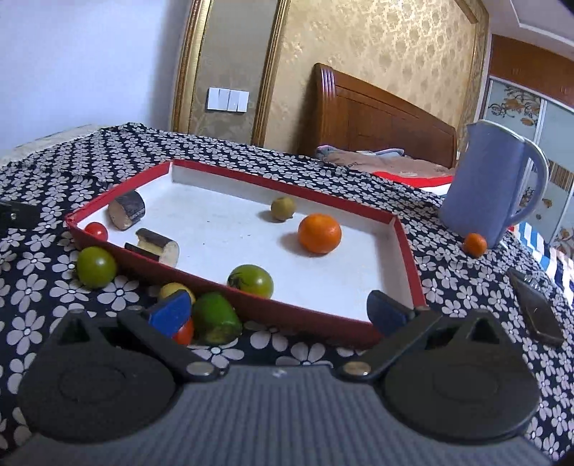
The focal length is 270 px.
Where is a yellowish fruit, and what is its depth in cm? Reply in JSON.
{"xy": [283, 208], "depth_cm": 30.9}
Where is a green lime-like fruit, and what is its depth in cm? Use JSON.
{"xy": [96, 267], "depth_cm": 16.9}
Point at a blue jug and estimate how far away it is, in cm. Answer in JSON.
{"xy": [483, 196], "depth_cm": 38.9}
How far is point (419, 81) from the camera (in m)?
1.569
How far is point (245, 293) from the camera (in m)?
0.170
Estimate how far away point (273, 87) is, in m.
1.103
